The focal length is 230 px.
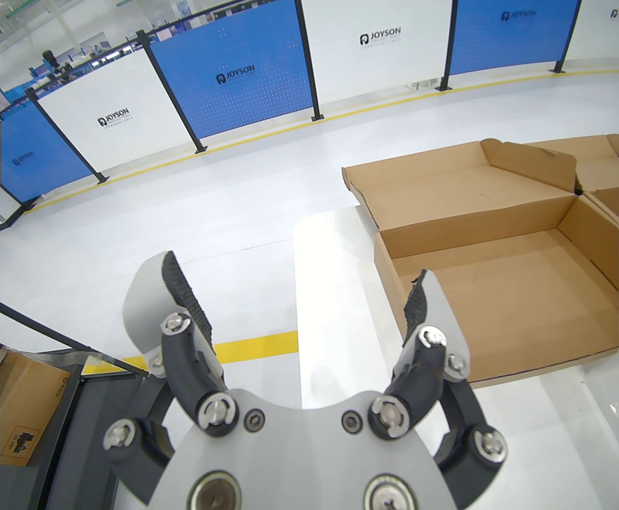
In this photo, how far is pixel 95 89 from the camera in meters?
2.290

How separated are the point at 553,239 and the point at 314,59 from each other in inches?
108.70

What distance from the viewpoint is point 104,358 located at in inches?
31.30

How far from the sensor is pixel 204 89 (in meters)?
2.449

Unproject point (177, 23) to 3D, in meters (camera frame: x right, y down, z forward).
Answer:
(-1.207, -2.329, 2.084)

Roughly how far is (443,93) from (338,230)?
3.088m

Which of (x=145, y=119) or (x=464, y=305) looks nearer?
(x=464, y=305)

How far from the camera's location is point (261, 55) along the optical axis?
2.239 metres

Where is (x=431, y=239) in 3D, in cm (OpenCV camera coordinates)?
(20.5, -3.2, 35.5)

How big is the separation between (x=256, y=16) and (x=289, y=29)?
1.053ft

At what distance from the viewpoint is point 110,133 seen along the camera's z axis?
8.635 feet

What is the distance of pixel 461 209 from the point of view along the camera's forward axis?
0.341 metres

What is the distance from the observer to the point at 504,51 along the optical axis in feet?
7.228

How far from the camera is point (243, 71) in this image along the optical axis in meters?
2.343

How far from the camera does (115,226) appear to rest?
2093 mm

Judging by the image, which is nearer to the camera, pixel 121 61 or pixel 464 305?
pixel 464 305

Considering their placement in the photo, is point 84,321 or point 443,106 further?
point 443,106

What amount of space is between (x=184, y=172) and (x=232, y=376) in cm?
234.2

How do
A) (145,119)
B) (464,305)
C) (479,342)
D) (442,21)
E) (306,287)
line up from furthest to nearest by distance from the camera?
(145,119) > (442,21) > (306,287) > (464,305) > (479,342)

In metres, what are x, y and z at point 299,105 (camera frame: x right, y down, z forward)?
(-0.007, -1.773, 2.611)

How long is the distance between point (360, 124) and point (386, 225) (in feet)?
8.132

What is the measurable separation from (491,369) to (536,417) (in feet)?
0.198

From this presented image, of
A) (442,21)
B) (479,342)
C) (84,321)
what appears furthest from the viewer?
(442,21)
